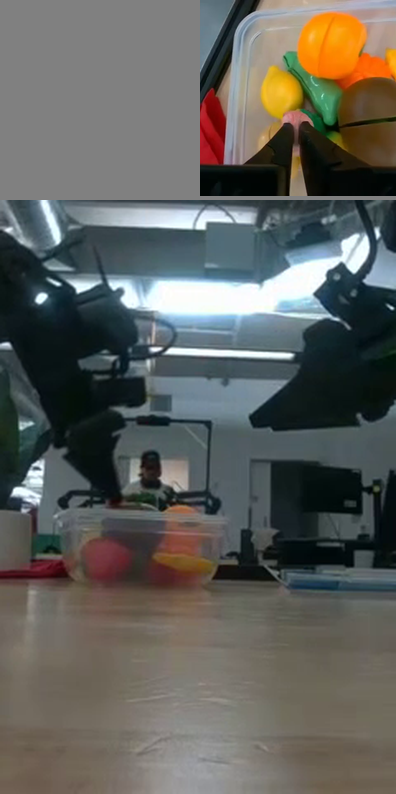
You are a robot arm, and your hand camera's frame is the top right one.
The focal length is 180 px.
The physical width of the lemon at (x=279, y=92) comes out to 4 cm.
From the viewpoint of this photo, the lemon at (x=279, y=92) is 17 cm away.
